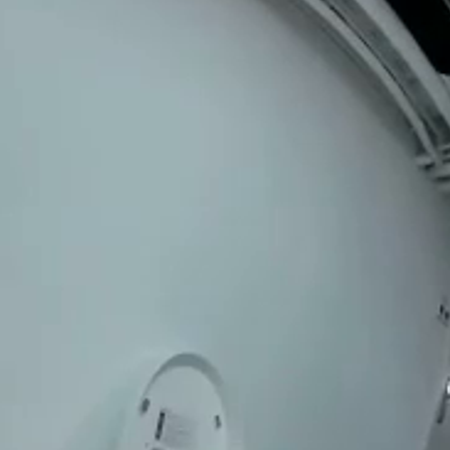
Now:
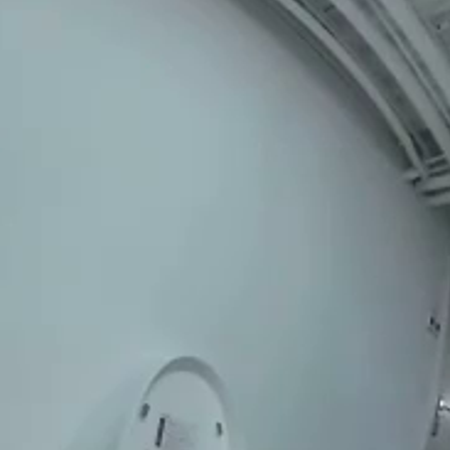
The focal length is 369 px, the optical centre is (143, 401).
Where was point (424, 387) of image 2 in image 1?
[431, 375]
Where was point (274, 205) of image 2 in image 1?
[278, 197]
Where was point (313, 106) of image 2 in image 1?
[322, 93]
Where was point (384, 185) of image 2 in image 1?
[395, 172]
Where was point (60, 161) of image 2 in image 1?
[61, 162]
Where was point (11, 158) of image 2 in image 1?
[12, 162]
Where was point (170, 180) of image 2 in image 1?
[172, 177]
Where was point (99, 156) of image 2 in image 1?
[100, 155]
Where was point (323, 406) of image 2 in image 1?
[324, 397]
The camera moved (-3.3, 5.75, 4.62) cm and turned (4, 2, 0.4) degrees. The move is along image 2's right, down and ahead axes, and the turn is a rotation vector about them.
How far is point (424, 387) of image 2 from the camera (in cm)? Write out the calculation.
In image 1: (431, 375)
Lens distortion: too large to triangulate
Depth by eye ≈ 201.5 cm
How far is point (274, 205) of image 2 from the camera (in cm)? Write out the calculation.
In image 1: (278, 197)
Lens distortion: too large to triangulate
Depth by eye ≈ 120.9 cm
